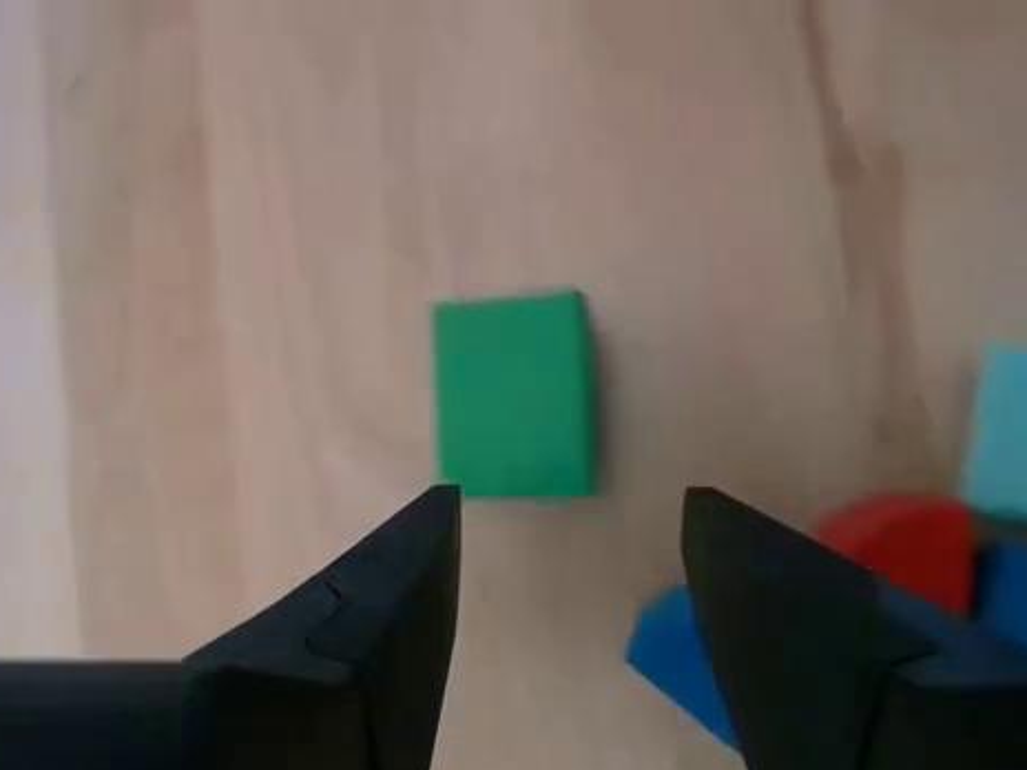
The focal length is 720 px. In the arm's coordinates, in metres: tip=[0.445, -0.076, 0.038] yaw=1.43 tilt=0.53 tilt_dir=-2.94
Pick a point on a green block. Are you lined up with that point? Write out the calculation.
Green block: at (512, 394)
Where the gripper would land: (594, 524)
Offset right in the picture ≈ -0.013 m
Offset up in the picture ≈ 0.024 m
Picture right, in the arm's axes = (cos(yaw), sin(yaw)) = (cos(1.43), sin(1.43)) = (0.140, 0.990)
Picture up, in the arm's axes = (-sin(yaw), cos(yaw)) = (-0.990, 0.140)
Move = offset right × picture right + offset up × picture up = -0.013 × (0.140, 0.990) + 0.024 × (-0.990, 0.140) = (-0.026, -0.010) m
New position = tip + move = (0.445, -0.076) + (-0.026, -0.010) = (0.419, -0.086) m
Length of the move = √((-0.026)² + (-0.010)²) = 0.028 m
Lined up (within 0.02 m)? 0.028 ≥ 0.02, so no
